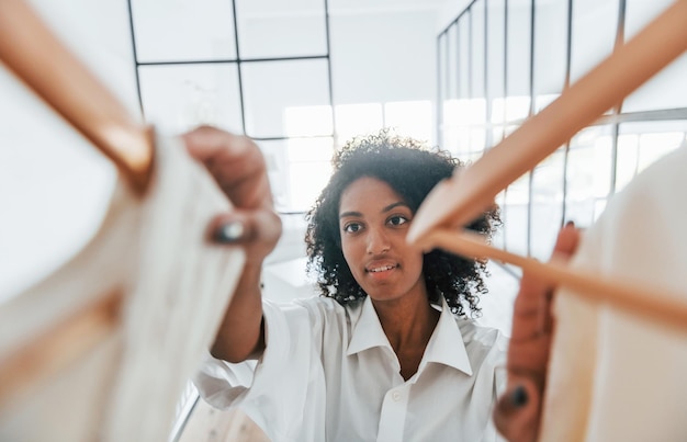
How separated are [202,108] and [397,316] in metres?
1.83

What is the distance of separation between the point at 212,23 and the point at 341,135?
148 cm

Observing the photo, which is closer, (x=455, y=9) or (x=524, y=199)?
(x=524, y=199)

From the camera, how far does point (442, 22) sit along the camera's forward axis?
338 centimetres

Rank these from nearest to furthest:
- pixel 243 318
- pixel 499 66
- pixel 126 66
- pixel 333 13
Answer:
pixel 243 318, pixel 126 66, pixel 499 66, pixel 333 13

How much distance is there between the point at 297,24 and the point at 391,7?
792mm

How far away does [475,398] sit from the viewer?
58 centimetres

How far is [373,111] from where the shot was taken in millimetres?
3609

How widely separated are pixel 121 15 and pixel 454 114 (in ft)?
6.96

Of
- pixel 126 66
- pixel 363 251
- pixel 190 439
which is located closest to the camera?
pixel 363 251

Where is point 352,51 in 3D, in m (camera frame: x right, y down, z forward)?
(0.08, -1.46, 3.68)

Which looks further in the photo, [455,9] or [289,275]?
[455,9]

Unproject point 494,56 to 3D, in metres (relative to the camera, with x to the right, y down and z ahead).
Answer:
(0.76, -0.83, 2.15)

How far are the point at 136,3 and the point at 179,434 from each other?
6.18ft

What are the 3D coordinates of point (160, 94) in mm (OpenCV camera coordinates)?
(-867, -598, 2029)

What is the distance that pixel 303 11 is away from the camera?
344cm

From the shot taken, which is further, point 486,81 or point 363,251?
point 486,81

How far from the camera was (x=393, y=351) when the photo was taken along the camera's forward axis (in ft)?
2.09

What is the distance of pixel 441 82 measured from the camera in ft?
11.3

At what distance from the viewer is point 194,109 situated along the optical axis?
212 cm

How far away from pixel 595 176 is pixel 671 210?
0.93 meters

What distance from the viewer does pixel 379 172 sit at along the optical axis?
25.7 inches

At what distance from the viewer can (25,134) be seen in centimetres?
72
